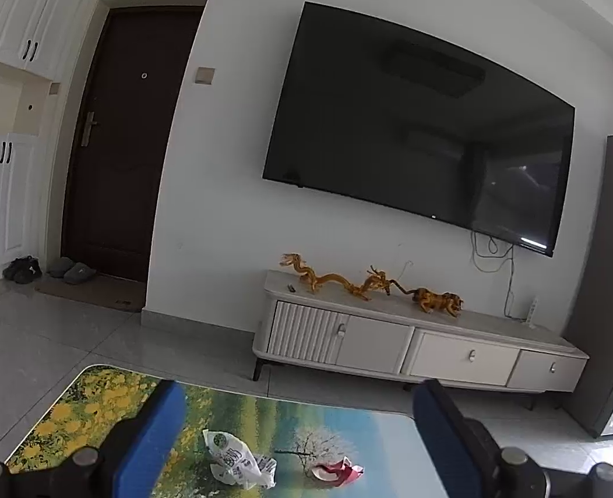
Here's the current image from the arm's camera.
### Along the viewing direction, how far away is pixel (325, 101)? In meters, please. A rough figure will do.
1.5

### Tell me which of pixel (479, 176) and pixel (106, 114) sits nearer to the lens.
pixel (479, 176)

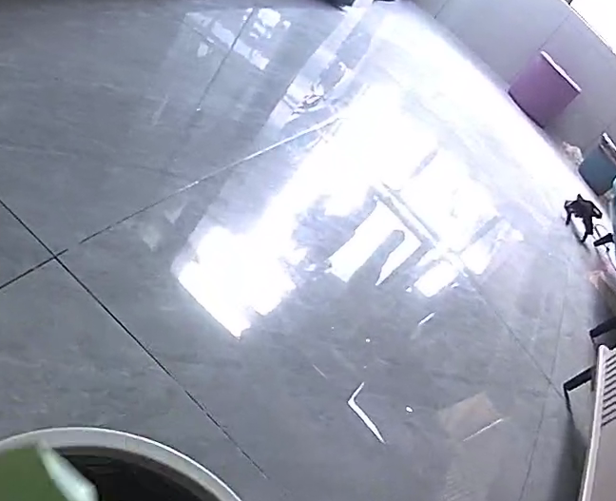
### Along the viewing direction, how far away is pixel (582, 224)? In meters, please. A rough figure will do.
2.4

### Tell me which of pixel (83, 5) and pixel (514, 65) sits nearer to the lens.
pixel (83, 5)

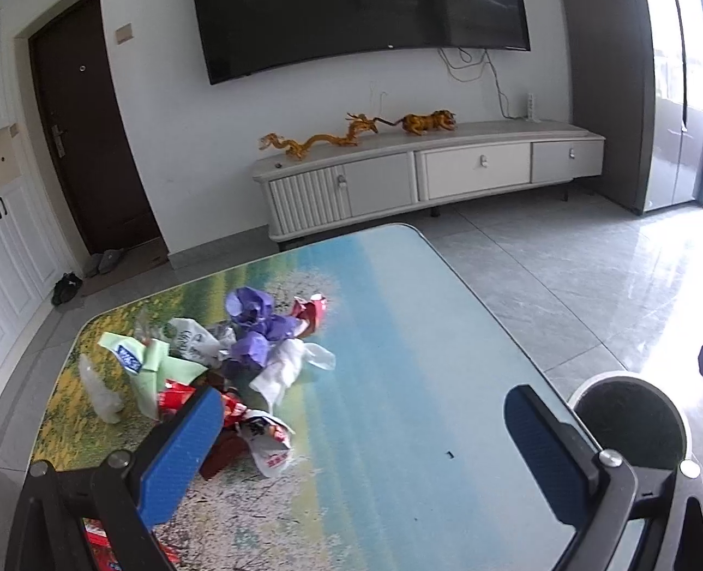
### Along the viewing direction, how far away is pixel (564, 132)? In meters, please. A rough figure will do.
1.3

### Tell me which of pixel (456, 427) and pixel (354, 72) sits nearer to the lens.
pixel (456, 427)

